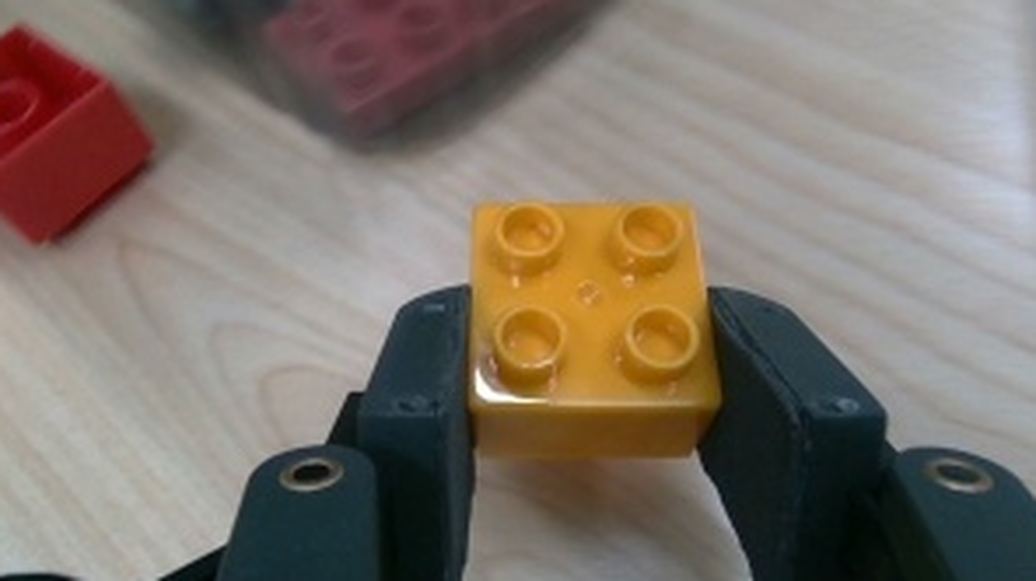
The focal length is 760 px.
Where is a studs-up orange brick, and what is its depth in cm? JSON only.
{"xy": [593, 341], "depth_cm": 9.0}
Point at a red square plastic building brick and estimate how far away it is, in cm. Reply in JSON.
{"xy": [19, 120], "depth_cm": 14.1}
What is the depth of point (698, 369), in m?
0.088
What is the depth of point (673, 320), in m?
0.089
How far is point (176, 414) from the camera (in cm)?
13.1
